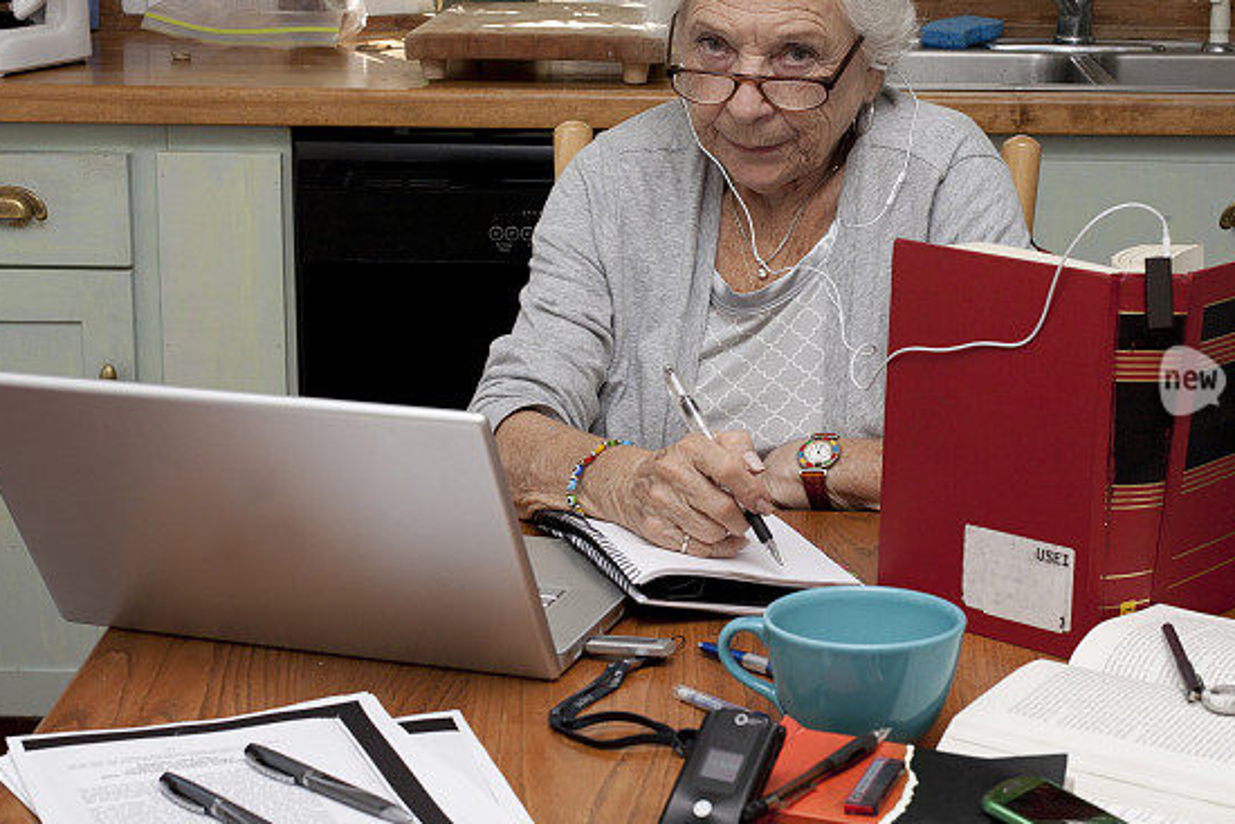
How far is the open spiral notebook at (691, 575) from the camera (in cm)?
132.3
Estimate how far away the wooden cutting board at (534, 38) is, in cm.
258.2
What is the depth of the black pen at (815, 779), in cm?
99.2
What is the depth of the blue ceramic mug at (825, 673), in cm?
107.9
